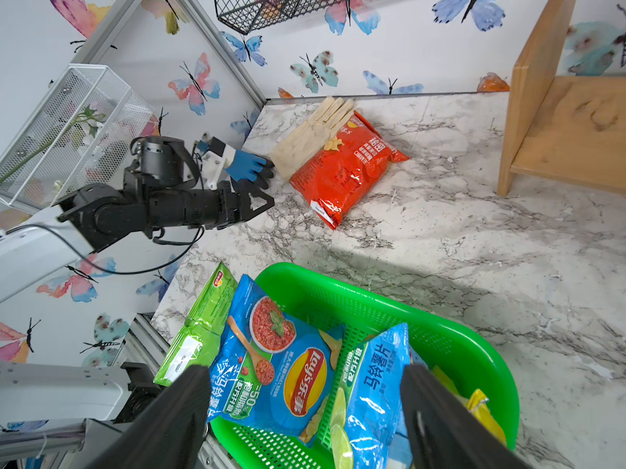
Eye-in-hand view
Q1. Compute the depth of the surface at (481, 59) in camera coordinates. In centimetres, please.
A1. 49.1 cm.

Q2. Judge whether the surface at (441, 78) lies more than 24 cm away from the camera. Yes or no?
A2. Yes.

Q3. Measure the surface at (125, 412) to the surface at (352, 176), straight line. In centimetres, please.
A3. 53.9 cm.

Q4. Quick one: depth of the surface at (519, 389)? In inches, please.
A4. 13.4 in.

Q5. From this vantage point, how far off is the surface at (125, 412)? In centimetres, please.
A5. 40.8 cm.

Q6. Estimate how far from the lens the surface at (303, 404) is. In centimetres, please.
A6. 35.3 cm.

